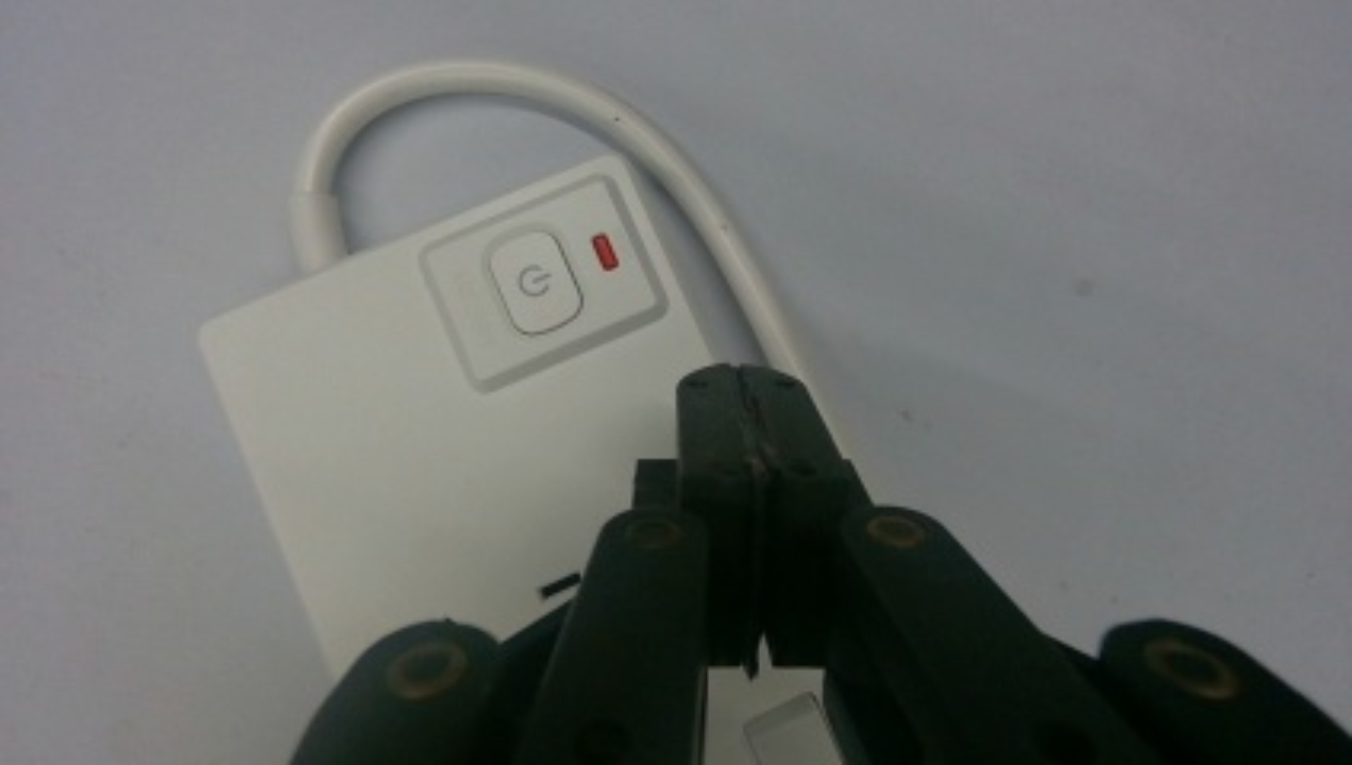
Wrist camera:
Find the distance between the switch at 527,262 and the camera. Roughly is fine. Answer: 12 centimetres
